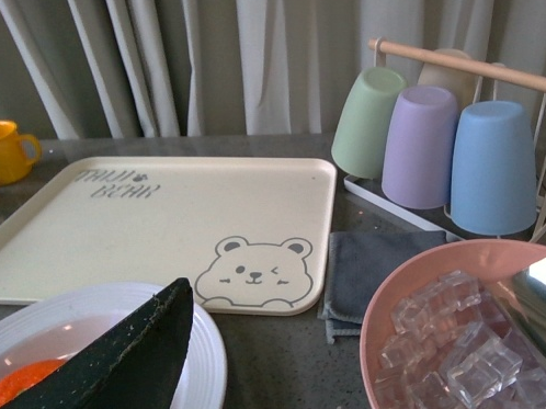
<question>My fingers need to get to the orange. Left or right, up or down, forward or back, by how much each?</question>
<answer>left 9.2 inches, down 7.8 inches and forward 4.8 inches</answer>
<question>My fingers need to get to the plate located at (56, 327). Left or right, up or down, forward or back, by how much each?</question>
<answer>left 9.4 inches, down 7.9 inches and forward 6.9 inches</answer>
